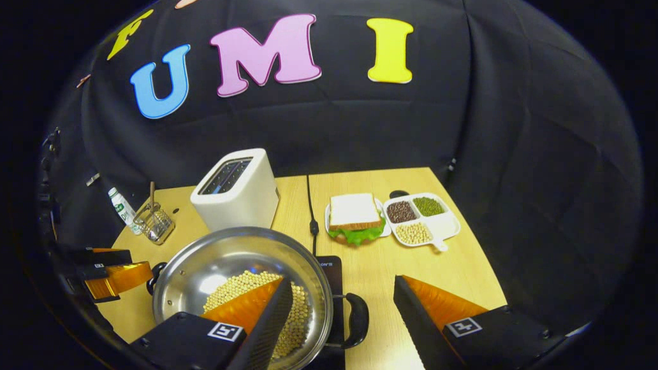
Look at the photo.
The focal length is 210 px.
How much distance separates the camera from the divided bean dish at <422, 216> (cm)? 41.5 centimetres
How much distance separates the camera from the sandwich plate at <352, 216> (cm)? 41.7 centimetres
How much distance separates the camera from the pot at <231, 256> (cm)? 30.6 centimetres
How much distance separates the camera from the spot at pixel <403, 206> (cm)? 46.8 centimetres
